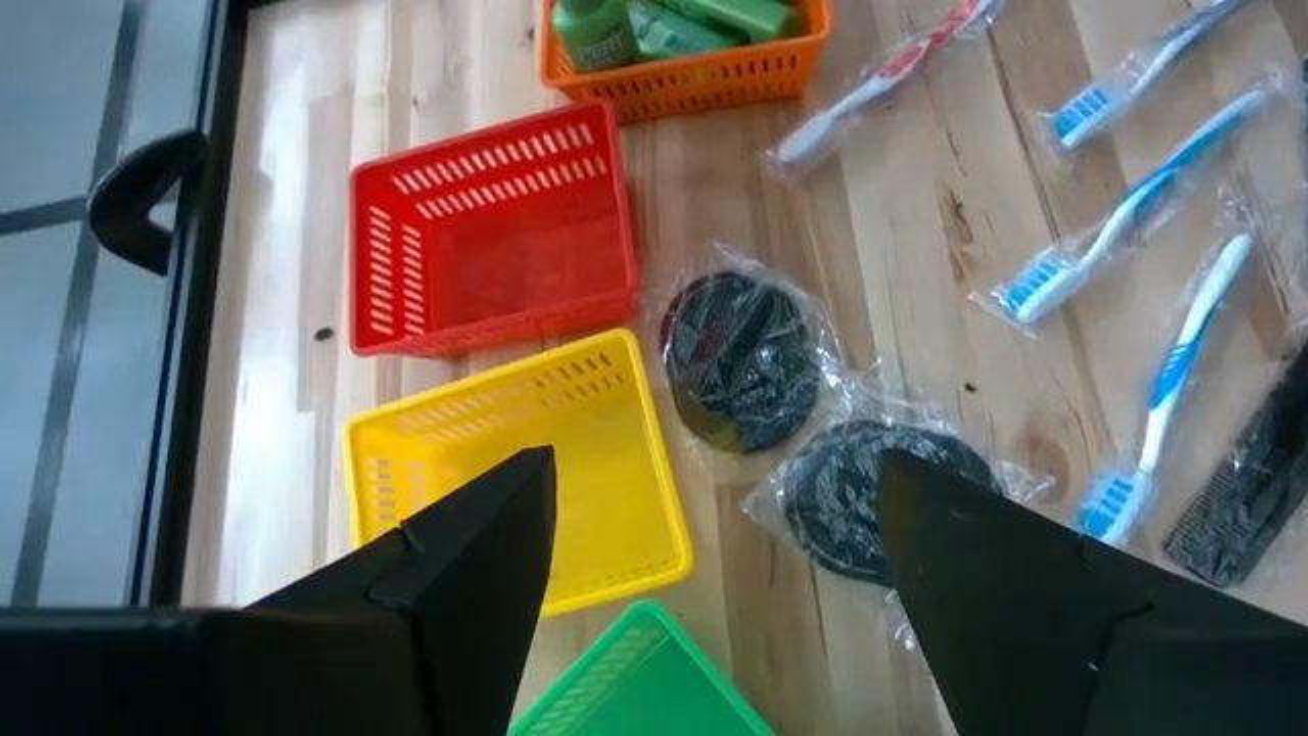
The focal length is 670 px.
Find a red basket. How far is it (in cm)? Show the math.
Pixel: (493, 248)
Edge pixels: (353, 259), (628, 208)
Size in the image = √((628 - 353)² + (259 - 208)²) = 280 px
True size ≈ 15.3 cm
Distance = focal length · true size / size in the image = 670 · 15.3 / 280 = 36.6 cm
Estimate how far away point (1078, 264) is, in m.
0.309
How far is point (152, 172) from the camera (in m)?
0.429
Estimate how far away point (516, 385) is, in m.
0.321
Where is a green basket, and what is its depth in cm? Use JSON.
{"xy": [642, 685], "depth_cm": 31.2}
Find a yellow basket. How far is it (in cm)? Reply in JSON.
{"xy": [565, 399], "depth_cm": 34.7}
